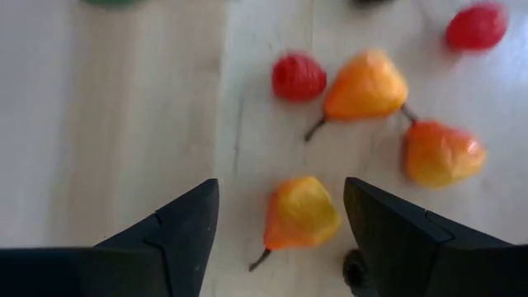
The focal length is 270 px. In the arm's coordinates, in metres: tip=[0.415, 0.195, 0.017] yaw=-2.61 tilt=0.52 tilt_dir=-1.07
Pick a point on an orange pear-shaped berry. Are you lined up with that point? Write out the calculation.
Orange pear-shaped berry: at (301, 212)
Spot straight below the gripper: (288, 192)
Offset right in the image ≈ 0.004 m
Offset up in the image ≈ -0.007 m
Image right, in the arm's axes = (cos(yaw), sin(yaw)) = (cos(-2.61), sin(-2.61)) = (-0.862, -0.507)
Image up, in the arm's axes = (-sin(yaw), cos(yaw)) = (0.507, -0.862)
Move = offset right × image right + offset up × image up = 0.004 × (-0.862, -0.507) + (-0.007) × (0.507, -0.862) = (-0.007, 0.004) m
Goal = tip + move = (0.415, 0.195) + (-0.007, 0.004) = (0.408, 0.199) m
Distance to move = √((-0.007)² + 0.004²) = 0.008 m
Lined up (within 0.02 m)? 0.008 < 0.02, so yes
